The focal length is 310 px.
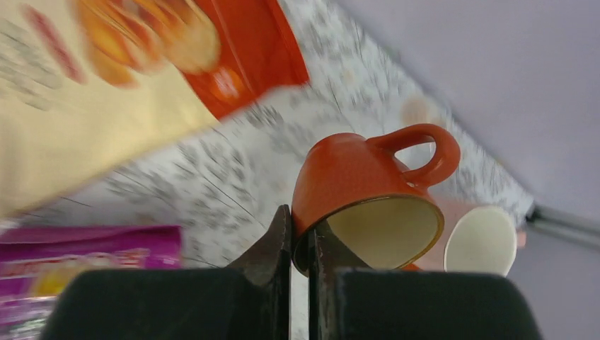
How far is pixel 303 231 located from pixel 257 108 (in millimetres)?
209

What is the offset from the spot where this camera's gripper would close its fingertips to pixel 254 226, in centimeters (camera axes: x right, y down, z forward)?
(-4.8, 3.5, 16.0)

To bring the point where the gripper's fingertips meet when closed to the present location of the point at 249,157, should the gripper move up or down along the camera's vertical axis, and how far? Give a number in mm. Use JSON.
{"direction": "up", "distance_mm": 34}

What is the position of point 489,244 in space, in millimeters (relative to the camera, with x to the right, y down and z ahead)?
(174, 66, 283)

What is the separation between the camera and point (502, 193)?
419 mm

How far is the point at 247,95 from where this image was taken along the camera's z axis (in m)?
0.266

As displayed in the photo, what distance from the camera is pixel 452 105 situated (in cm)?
35.9

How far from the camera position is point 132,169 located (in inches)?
10.44

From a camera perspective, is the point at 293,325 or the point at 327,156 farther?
the point at 327,156

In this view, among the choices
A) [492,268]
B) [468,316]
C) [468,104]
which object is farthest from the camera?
[468,104]

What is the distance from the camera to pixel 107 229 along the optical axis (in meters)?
0.236

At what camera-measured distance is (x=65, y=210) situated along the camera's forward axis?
25.3 centimetres

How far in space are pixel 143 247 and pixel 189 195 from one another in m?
0.075

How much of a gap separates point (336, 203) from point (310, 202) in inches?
0.47

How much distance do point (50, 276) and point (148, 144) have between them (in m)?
0.111

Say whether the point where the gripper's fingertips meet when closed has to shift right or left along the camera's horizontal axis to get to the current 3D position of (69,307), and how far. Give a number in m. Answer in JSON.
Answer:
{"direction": "left", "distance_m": 0.023}

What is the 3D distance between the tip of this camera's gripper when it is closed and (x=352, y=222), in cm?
2.6

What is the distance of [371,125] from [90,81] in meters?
0.259

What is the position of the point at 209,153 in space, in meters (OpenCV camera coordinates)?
(-0.087, -0.019, 0.285)

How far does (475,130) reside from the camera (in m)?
0.377

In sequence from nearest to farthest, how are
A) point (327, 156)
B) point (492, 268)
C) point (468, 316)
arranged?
1. point (468, 316)
2. point (327, 156)
3. point (492, 268)

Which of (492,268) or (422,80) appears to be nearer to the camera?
(492,268)

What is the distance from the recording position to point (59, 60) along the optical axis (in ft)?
0.719

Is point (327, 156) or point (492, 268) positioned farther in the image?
point (492, 268)

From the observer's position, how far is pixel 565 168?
0.339m

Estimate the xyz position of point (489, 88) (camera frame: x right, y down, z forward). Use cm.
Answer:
(18.3, -8.3, 29.8)

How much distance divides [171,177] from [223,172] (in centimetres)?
4.7
